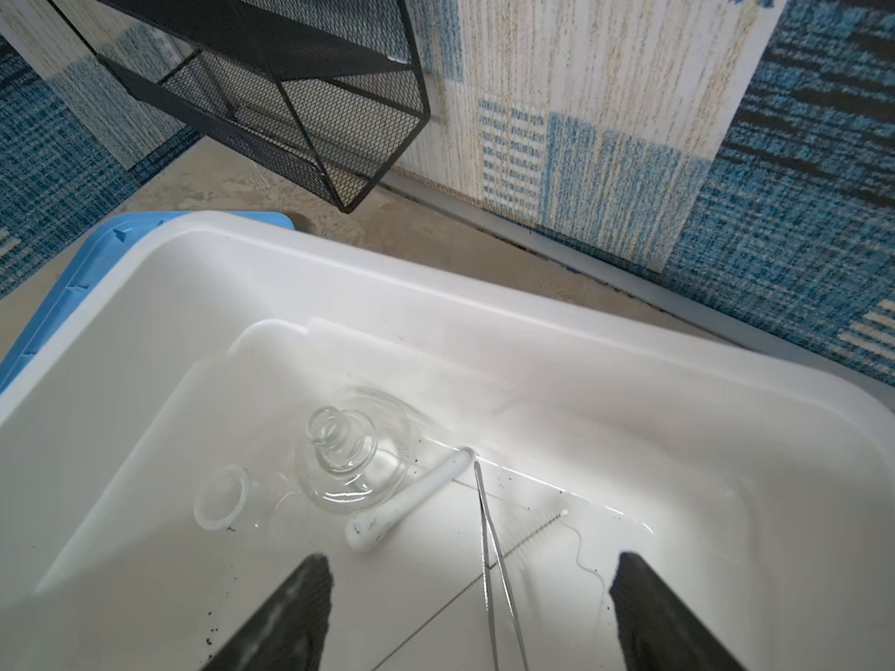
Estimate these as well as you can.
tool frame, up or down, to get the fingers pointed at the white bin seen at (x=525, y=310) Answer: up
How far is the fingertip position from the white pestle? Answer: 20.2 cm
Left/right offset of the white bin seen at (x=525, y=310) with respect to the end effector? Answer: 2.2 cm to the right
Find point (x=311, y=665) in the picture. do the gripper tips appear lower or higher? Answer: higher
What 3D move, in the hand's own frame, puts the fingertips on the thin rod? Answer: 2.3 cm to the left / 17.2 cm down / 9.8 cm forward
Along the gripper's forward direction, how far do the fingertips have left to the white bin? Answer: 8.5 cm
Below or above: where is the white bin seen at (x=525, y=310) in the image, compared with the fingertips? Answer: above
